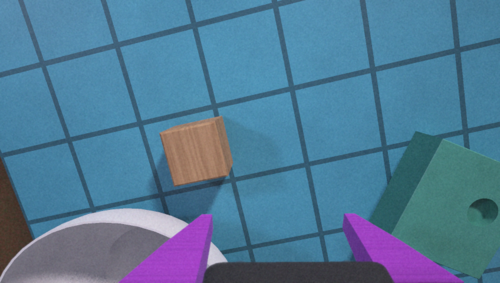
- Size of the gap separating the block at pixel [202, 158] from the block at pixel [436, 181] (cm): 11 cm
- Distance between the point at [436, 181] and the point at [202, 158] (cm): 15 cm
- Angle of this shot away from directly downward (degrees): 11 degrees
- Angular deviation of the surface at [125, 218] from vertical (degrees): 3 degrees
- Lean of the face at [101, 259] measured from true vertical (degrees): 47 degrees
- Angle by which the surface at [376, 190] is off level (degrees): 0 degrees
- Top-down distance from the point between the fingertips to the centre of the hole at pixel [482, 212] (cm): 13 cm
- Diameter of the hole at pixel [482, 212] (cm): 2 cm
